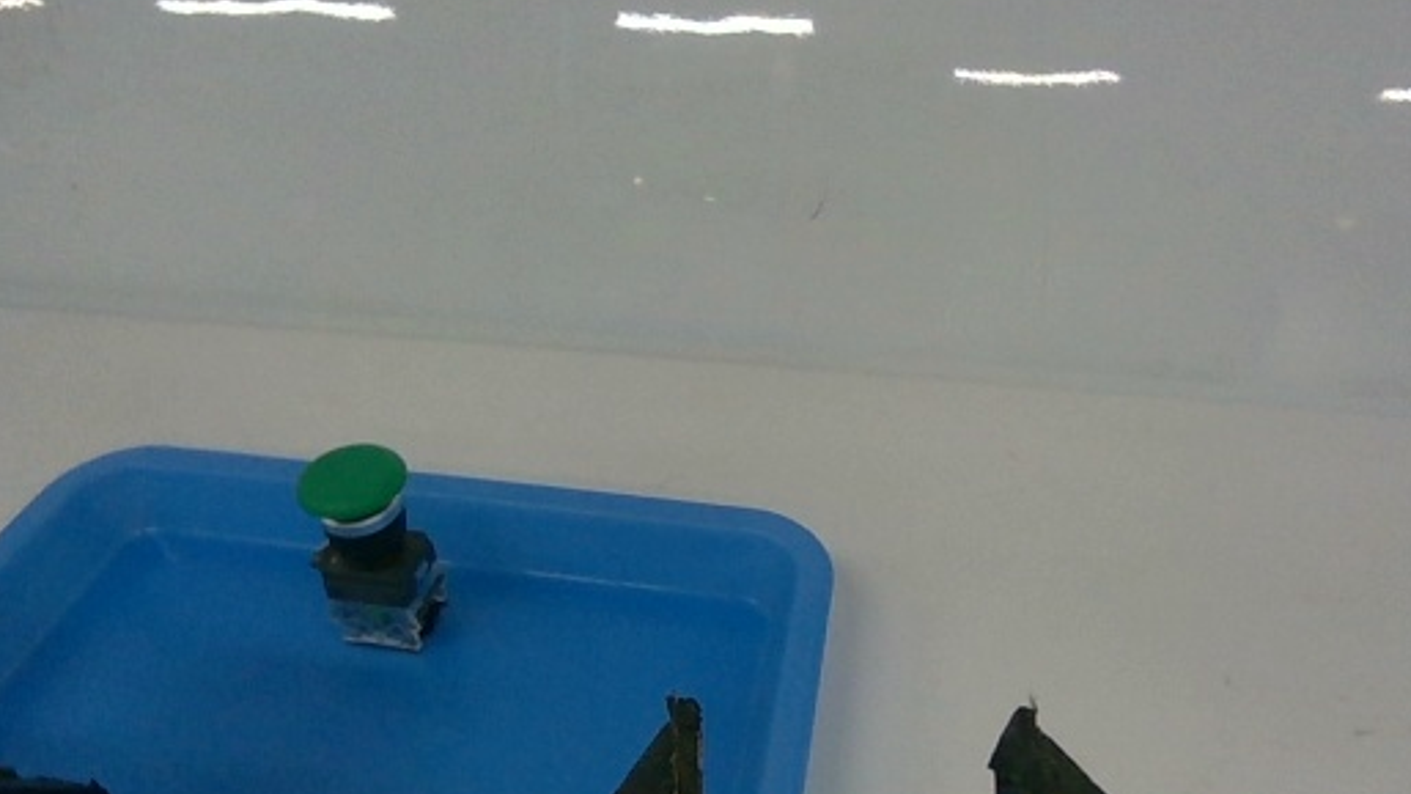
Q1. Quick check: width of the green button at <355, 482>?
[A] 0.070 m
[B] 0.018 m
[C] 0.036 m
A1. C

